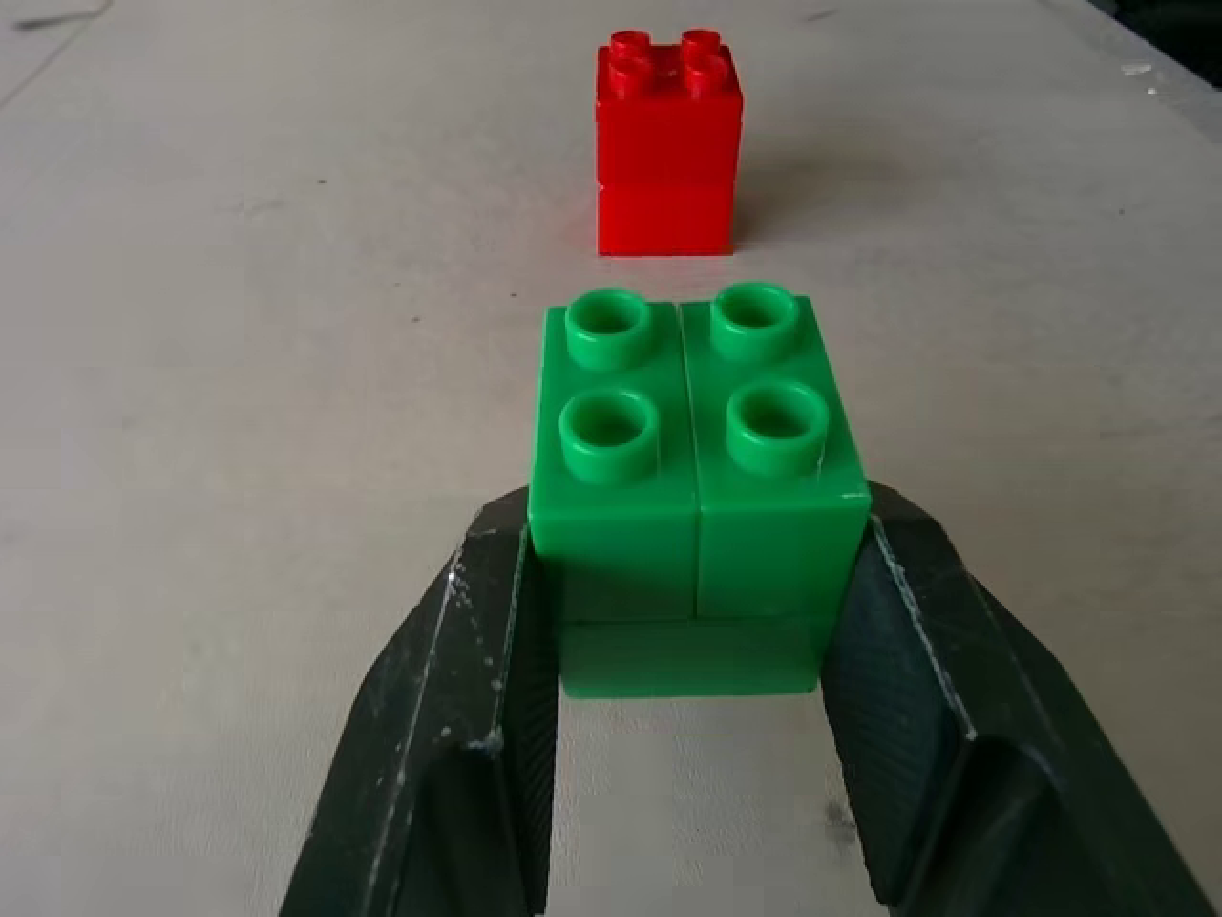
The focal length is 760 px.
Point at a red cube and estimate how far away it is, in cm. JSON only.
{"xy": [665, 140], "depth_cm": 16.8}
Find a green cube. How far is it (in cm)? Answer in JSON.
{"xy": [690, 470], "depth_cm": 7.4}
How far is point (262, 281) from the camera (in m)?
0.180
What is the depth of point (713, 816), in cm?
8.4
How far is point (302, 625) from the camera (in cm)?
12.0
